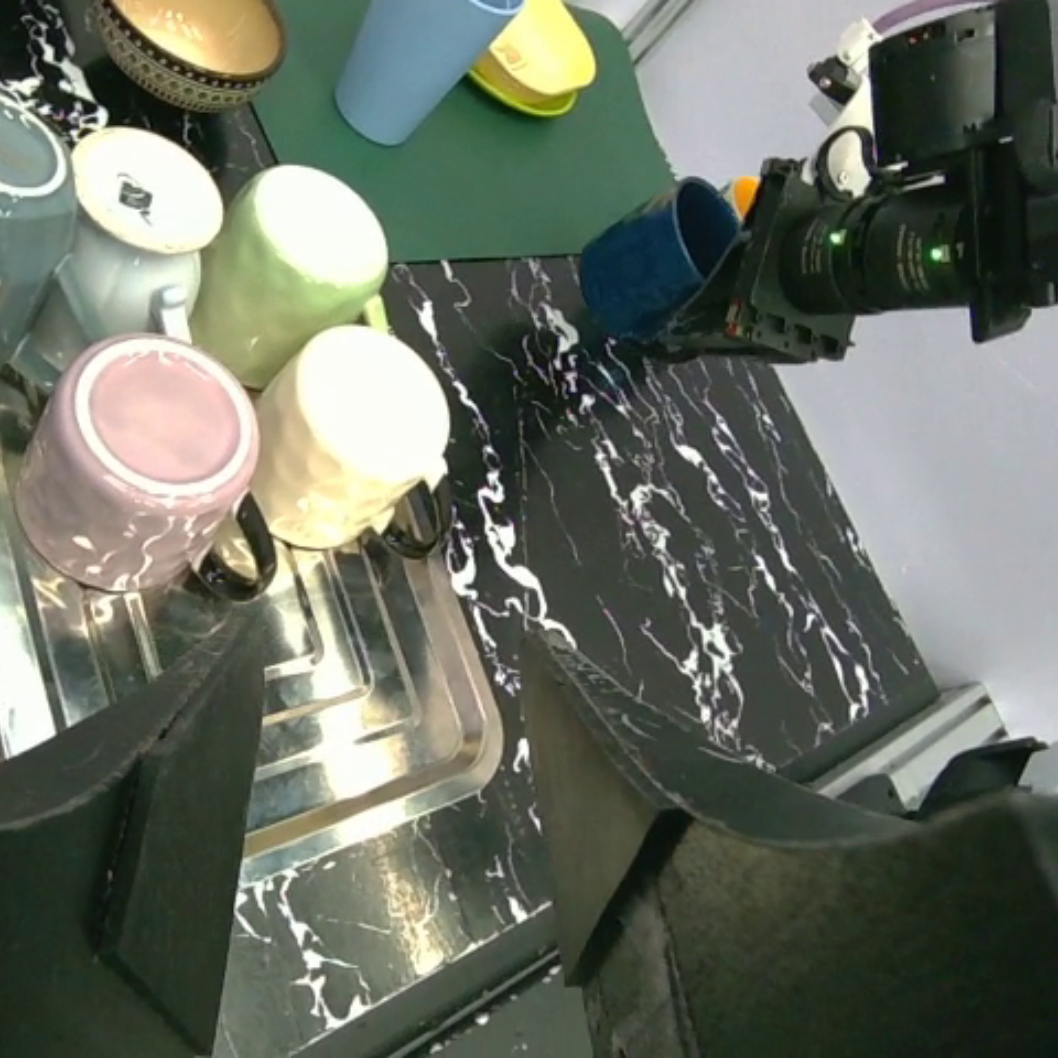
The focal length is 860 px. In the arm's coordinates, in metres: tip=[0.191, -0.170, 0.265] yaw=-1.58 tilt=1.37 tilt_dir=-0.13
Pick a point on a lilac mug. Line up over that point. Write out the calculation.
Lilac mug: at (144, 450)
Going straight down, the gripper lands at: (82, 831)
Offset right in the image ≈ -0.017 m (measured parallel to the ground, though from here the point appears right of the landing spot)
Offset up in the image ≈ 0.130 m
Image right, in the arm's axes = (cos(yaw), sin(yaw)) = (cos(-1.58), sin(-1.58)) = (-0.009, -1.000)
Image up, in the arm's axes = (-sin(yaw), cos(yaw)) = (1.000, -0.009)
Move = offset right × image right + offset up × image up = -0.017 × (-0.009, -1.000) + 0.130 × (1.000, -0.009) = (0.130, 0.016) m
New position = tip + move = (0.191, -0.170) + (0.130, 0.016) = (0.321, -0.154) m
Length of the move = √(0.130² + 0.016²) = 0.131 m
Lined up to begin with (within 0.02 m)? 0.131 ≥ 0.02, so no
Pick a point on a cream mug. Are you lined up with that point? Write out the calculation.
Cream mug: at (353, 417)
Going straight down, the gripper lands at: (82, 831)
Offset right in the image ≈ 0.070 m
Offset up in the image ≈ 0.176 m
Image right, in the arm's axes = (cos(yaw), sin(yaw)) = (cos(-1.58), sin(-1.58)) = (-0.009, -1.000)
Image up, in the arm's axes = (-sin(yaw), cos(yaw)) = (1.000, -0.009)
Move = offset right × image right + offset up × image up = 0.070 × (-0.009, -1.000) + 0.176 × (1.000, -0.009) = (0.175, -0.072) m
New position = tip + move = (0.191, -0.170) + (0.175, -0.072) = (0.366, -0.242) m
Length of the move = √(0.175² + (-0.072)²) = 0.189 m
Lined up (within 0.02 m)? 0.189 ≥ 0.02, so no
